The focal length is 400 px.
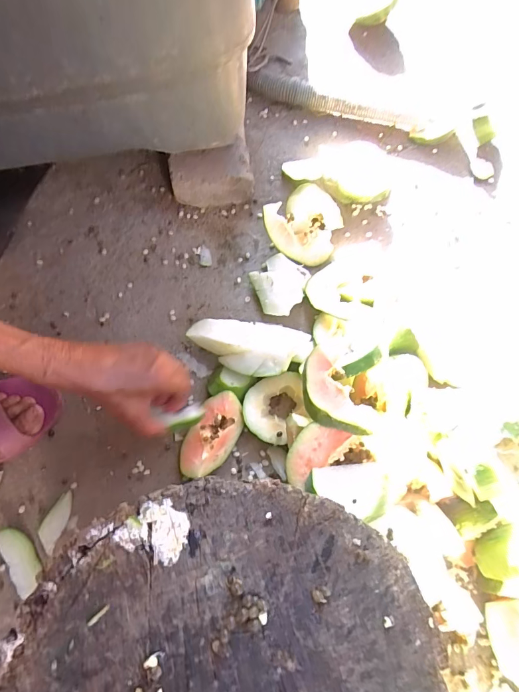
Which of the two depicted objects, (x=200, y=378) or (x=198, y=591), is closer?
(x=198, y=591)

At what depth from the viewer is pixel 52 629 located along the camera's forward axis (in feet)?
0.65

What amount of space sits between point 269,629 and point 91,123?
460 mm

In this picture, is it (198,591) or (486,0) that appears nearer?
(198,591)

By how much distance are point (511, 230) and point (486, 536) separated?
417 millimetres

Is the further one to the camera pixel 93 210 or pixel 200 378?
pixel 93 210

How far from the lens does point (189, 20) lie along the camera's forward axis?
0.32 meters

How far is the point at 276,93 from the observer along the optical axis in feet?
2.05

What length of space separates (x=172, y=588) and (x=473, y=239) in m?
0.56

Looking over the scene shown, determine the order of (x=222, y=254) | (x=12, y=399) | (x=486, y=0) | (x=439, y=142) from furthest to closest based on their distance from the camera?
(x=486, y=0) → (x=439, y=142) → (x=222, y=254) → (x=12, y=399)

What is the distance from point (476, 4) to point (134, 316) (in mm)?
850

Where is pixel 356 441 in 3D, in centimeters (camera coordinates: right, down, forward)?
(8.9, 8.8, 36.3)

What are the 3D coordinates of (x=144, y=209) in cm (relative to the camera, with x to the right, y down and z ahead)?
(-16.3, -19.2, 55.8)

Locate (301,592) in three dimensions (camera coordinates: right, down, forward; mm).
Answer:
(23, 135, 217)

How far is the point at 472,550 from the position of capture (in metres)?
0.39

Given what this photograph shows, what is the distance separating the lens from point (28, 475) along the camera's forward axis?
423 mm

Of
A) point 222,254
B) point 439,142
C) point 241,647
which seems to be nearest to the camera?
point 241,647

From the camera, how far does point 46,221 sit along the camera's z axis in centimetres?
55.2

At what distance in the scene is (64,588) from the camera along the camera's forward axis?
20.6cm

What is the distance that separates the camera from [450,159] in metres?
0.59

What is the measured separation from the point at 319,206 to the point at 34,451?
445 millimetres

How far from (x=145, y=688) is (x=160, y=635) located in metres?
0.02

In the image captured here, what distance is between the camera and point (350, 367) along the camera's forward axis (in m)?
0.37
